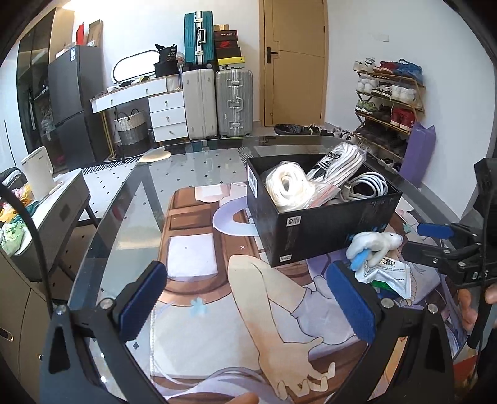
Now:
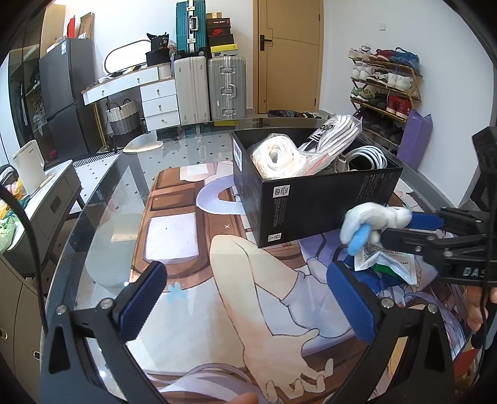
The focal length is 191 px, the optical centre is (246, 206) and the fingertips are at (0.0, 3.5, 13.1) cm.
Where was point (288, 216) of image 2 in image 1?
[298, 240]
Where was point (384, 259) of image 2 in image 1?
[381, 276]
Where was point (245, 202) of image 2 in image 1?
[258, 225]
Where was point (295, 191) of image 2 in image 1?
[305, 220]
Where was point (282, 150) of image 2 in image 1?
[293, 179]
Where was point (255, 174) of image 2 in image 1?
[270, 202]
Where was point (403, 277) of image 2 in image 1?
[398, 293]
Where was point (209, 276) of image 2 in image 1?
[228, 292]
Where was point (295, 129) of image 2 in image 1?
[304, 155]
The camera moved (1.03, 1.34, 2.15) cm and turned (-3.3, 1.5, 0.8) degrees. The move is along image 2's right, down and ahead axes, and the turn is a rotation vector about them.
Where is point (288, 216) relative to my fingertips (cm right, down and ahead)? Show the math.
In image 1: (298, 240)
Lens distortion: too large to triangulate
Estimated depth ≈ 15.6 cm
Right of the camera = (x − centre x) × depth ÷ focal length = (288 − 246) × 15.6 ÷ 191 = 3.4 cm
Down from the camera = (y − centre y) × depth ÷ focal length = (216 − 206) × 15.6 ÷ 191 = 0.8 cm
From the fingertips = (right, down, depth) − fingertips = (3.4, 0.8, 15.6) − (0.0, 3.5, 13.1) = (3.4, -2.7, 2.5) cm
Between the fingers? no
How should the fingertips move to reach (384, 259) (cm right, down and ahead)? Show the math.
In image 1: (381, 276)
Lens distortion: too large to triangulate
Estimated depth ≈ 13.9 cm
Right of the camera ≈ 12.8 cm
Down from the camera ≈ 5.0 cm
From the fingertips = (right, down, depth) − fingertips = (12.8, 5.0, 13.9) − (0.0, 3.5, 13.1) = (12.8, 1.5, 0.8) cm
Between the fingers? no
